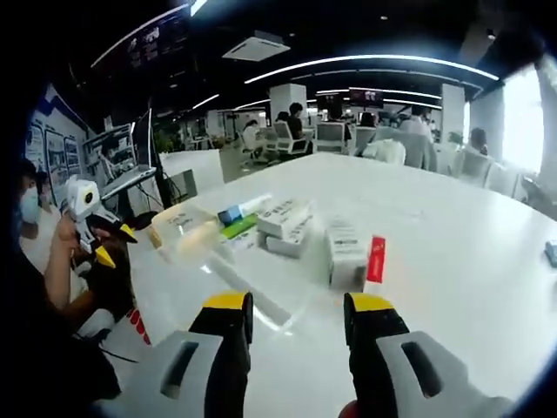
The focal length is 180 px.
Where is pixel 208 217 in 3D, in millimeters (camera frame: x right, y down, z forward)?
(-231, 12, 447)

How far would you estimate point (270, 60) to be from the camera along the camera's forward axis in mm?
3109

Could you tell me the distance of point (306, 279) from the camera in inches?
10.89

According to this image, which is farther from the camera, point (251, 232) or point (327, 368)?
point (251, 232)

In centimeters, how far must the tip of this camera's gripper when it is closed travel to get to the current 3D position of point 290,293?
14.1

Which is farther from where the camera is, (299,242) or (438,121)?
(438,121)

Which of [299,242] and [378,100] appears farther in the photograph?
[378,100]

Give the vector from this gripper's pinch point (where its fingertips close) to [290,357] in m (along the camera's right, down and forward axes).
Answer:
(-0.018, 0.111, 0.037)

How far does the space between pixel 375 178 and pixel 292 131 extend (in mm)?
2650

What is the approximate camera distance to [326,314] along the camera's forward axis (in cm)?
21.7

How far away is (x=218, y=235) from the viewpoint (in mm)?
345

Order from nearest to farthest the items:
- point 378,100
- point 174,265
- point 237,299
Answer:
1. point 237,299
2. point 174,265
3. point 378,100

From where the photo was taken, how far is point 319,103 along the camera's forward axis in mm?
3588

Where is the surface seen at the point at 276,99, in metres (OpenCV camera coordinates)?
(-0.504, -2.834, 4.008)

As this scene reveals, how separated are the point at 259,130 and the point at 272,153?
0.656 metres

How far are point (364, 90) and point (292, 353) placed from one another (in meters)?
3.786

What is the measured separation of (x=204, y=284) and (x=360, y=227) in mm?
336

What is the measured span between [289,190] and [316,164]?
1.292ft

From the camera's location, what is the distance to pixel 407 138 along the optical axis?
3.553 feet

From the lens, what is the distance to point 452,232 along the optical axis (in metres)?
0.349

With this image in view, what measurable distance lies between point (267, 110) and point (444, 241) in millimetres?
5261

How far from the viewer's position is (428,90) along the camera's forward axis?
9.657 ft

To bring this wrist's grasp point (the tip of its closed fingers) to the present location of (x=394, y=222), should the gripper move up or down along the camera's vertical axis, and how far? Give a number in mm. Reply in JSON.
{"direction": "up", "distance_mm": 31}

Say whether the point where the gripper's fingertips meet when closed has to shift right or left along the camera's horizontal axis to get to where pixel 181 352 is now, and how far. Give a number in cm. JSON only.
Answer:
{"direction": "left", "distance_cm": 5.3}

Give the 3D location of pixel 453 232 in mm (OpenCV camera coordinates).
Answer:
(402, 52, 344)

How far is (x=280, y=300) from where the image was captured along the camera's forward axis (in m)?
0.241

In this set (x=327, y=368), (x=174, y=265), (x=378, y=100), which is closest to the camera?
(x=327, y=368)
